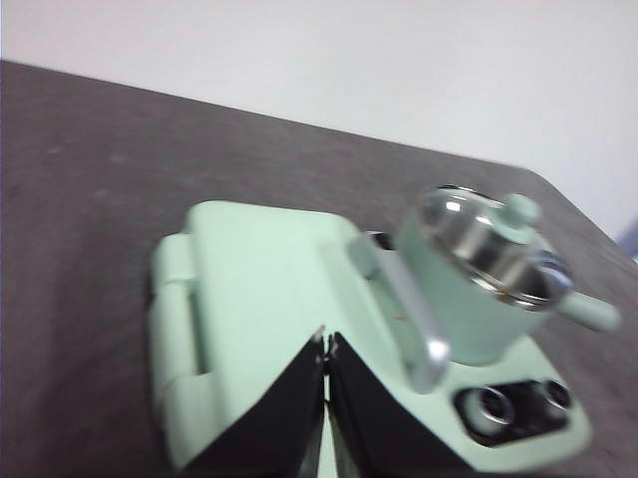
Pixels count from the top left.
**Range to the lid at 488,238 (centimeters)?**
40.4

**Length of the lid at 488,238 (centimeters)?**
14.7

